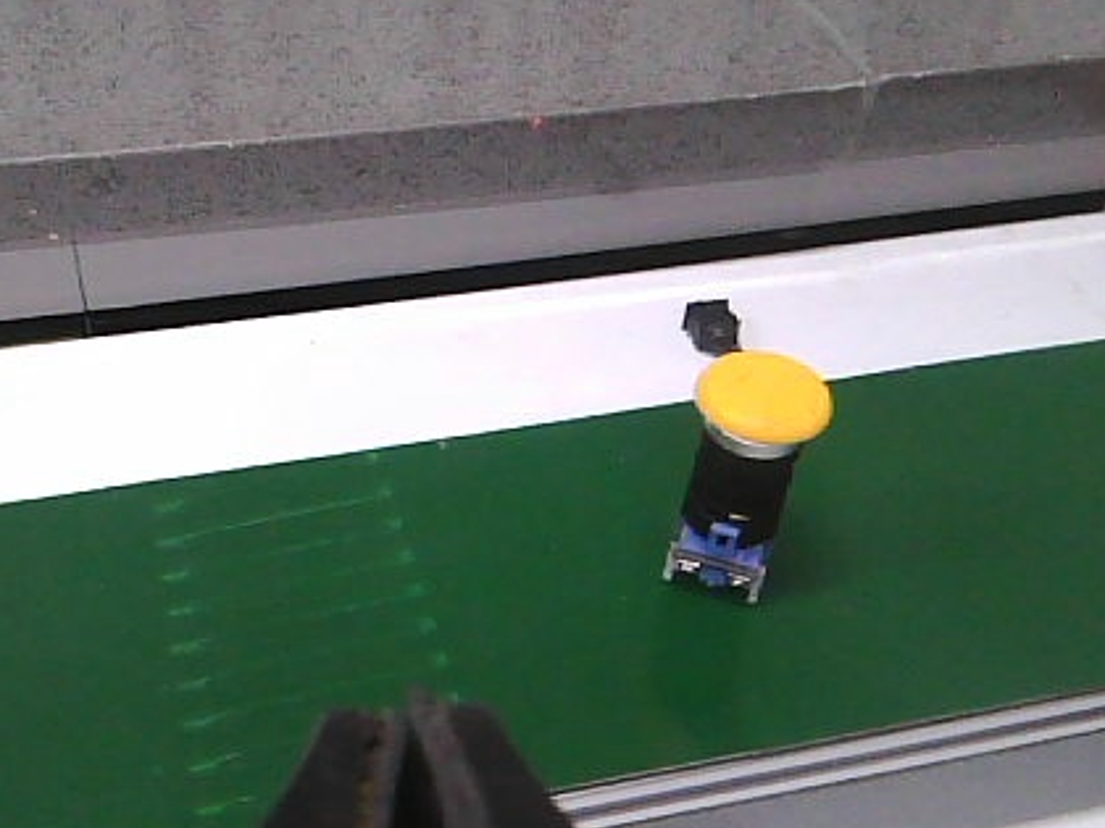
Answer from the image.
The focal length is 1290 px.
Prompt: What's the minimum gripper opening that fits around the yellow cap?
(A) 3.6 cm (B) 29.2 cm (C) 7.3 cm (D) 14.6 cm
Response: (A) 3.6 cm

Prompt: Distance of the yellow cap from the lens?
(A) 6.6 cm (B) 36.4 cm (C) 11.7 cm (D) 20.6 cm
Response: (B) 36.4 cm

